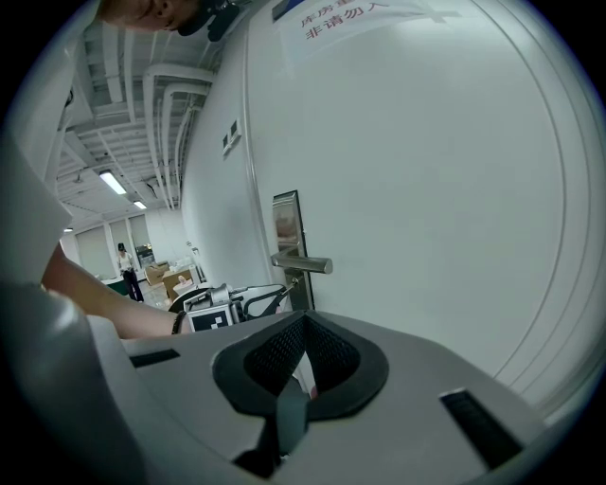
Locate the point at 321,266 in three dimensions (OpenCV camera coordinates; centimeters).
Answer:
(2.3, 3.8, 19.8)

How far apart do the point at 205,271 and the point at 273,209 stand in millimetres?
2685

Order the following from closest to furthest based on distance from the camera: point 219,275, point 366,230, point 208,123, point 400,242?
point 400,242 → point 366,230 → point 208,123 → point 219,275

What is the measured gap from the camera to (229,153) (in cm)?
56.4

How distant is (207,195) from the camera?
0.966 metres

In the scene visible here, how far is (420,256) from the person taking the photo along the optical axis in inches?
6.33

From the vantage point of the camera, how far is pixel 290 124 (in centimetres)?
23.4

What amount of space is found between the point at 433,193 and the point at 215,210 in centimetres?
108.6

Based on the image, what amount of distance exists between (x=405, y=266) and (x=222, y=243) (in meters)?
1.056

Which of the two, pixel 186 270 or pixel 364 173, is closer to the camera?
pixel 364 173

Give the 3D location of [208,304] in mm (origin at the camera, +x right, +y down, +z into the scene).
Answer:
(-161, 108, 200)

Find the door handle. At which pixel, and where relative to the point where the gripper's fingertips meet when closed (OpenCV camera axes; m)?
[303, 263], offset (0.005, -0.016, 0.112)

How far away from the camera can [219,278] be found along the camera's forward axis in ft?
4.590

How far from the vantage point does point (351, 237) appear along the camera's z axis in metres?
0.220

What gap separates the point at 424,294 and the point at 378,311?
3.31 inches

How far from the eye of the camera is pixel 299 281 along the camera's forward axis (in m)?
0.307

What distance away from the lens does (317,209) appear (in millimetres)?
247

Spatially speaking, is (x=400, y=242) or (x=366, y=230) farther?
(x=366, y=230)
